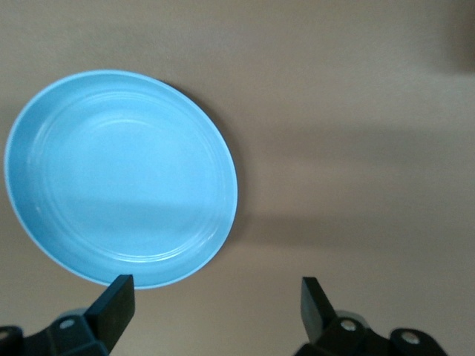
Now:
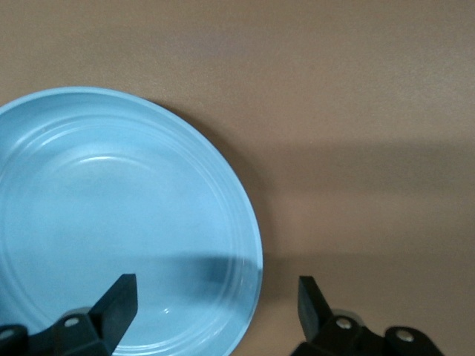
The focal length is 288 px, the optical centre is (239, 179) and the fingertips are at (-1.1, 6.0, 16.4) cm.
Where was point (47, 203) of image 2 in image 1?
[83, 150]
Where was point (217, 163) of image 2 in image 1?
[212, 132]
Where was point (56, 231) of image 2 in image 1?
[88, 171]
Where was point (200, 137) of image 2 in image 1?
[200, 111]
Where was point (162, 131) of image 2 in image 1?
[174, 105]
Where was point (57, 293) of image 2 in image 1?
[87, 216]
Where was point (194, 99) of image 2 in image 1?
[197, 83]
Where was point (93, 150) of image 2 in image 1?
[121, 115]
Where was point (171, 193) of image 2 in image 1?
[176, 149]
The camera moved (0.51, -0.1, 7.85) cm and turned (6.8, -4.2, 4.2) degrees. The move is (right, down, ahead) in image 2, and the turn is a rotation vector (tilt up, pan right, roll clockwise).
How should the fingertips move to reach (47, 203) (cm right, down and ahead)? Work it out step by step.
Same point in image 1: (83, 150)
Lens distortion: small
Without the rotation = (83, 150) rotated by (-6.8, 4.2, -4.2) degrees = (109, 195)
Shift in x = 109 - 47 = 62 px
Pixels from centre = 109 - 239 = -130 px
Depth = (focal length * move right - pixels from centre * move ahead) / shift = (288 * 0.51 - (-130) * 7.85) / 62 = (146.88 - (-1020.5)) / 62 = 1167.38 / 62 = 18.8 cm
Right of the camera = (x - centre x) * depth / focal length = (47 - 239) * 18.8 / 288 = -12.5 cm
Down from the camera = (y - centre y) * depth / focal length = (203 - 179) * 18.8 / 288 = 1.6 cm
Offset = (right, down, depth) - fingertips = (-12.5, 1.6, 18.8) - (-1.1, 6.0, 16.4) = (-11.4, -4.4, 2.4) cm
Would closing now pinch that exact spot? no
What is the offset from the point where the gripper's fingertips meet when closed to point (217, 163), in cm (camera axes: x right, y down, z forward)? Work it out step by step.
Same point in image 1: (212, 132)
Lens distortion: small
Without the rotation = (212, 132) rotated by (-6.8, 4.2, -4.2) degrees = (231, 168)
Shift in x = 231 - 217 = 14 px
Pixels from centre = 231 - 239 = -8 px
Depth = (focal length * move right - pixels from centre * move ahead) / shift = (288 * 0.51 - (-8) * 7.85) / 14 = (146.88 - (-62.8)) / 14 = 209.68 / 14 = 15.0 cm
Right of the camera = (x - centre x) * depth / focal length = (217 - 239) * 15.0 / 288 = -1.1 cm
Down from the camera = (y - centre y) * depth / focal length = (163 - 179) * 15.0 / 288 = -0.8 cm
Offset = (right, down, depth) - fingertips = (-1.1, -0.8, 15.0) - (-1.1, 6.0, 16.4) = (0.0, -6.8, -1.4) cm
Would closing now pinch that exact spot? no
